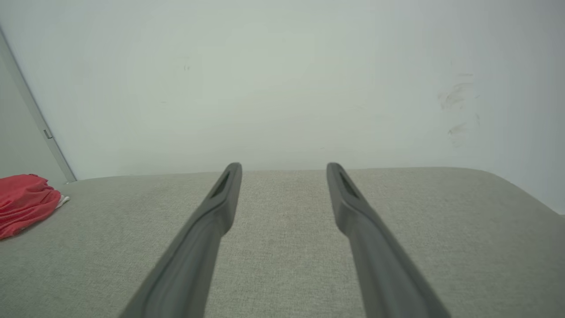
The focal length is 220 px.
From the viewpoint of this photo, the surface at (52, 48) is 26.7 in away.
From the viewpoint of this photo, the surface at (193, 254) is 2.6 in away.
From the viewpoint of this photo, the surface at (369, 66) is 21.9 in away.
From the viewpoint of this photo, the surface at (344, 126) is 24.7 in away.
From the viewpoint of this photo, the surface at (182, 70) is 25.2 in away.
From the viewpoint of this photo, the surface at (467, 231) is 10.8 in away.
